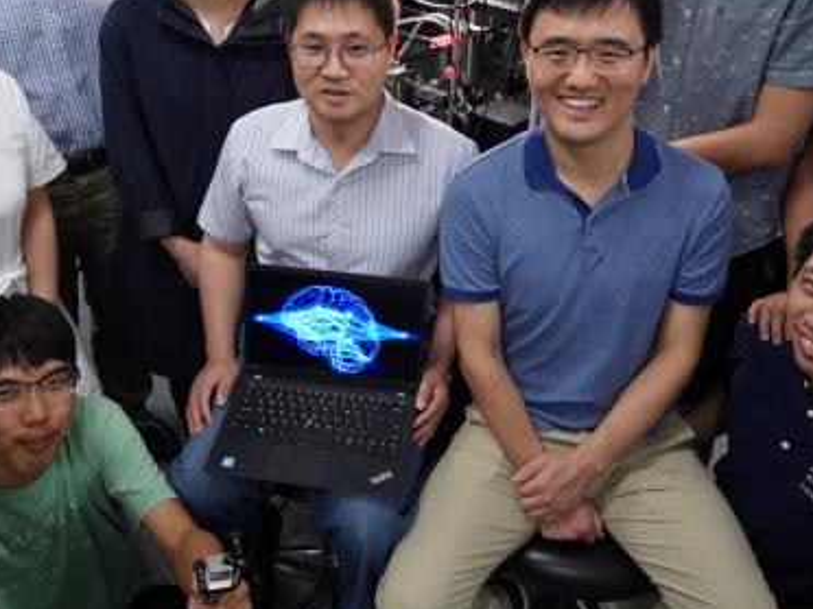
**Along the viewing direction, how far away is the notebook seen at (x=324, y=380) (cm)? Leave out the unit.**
156.6

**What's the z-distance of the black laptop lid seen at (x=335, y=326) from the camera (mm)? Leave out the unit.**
1524

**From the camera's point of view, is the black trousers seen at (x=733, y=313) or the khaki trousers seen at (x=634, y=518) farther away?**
black trousers

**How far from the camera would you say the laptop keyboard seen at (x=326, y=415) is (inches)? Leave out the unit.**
60.2

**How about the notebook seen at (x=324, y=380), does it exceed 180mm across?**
Yes

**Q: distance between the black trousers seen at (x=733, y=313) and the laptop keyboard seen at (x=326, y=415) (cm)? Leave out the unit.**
80.7

